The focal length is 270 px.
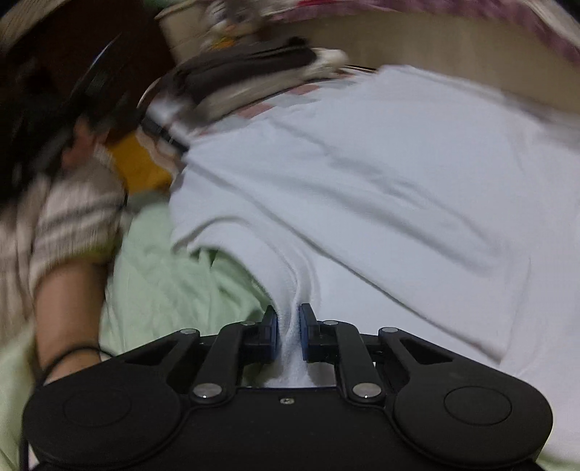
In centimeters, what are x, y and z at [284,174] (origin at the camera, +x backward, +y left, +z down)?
(-31.3, 0.2, -8.5)

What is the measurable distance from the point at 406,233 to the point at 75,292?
12.22 inches

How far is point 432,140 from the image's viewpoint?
0.973ft

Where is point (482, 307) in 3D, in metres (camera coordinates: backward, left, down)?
(-0.156, -0.141, 0.043)

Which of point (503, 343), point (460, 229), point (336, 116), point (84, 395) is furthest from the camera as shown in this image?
point (336, 116)

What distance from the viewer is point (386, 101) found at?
0.39 m

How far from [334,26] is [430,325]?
761 mm

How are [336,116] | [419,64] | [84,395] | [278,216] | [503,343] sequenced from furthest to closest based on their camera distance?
[419,64]
[336,116]
[278,216]
[503,343]
[84,395]

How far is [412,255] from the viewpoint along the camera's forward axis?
203mm

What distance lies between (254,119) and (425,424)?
500mm

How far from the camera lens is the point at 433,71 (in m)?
0.44

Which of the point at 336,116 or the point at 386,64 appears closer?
the point at 336,116

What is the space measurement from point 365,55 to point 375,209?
57.6 cm

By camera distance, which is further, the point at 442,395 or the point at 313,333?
the point at 313,333

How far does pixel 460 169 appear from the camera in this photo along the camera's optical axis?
0.25 meters

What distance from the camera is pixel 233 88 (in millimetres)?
499

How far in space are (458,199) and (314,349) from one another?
0.23 m

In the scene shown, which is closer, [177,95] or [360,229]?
[360,229]

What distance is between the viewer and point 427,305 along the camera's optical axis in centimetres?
17.2

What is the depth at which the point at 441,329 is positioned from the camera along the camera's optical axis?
15.8 centimetres

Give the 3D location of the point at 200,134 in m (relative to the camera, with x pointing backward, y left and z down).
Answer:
(-0.474, 0.161, -0.214)

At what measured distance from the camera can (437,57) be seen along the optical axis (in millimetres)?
408

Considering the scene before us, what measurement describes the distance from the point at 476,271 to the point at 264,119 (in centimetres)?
39.5
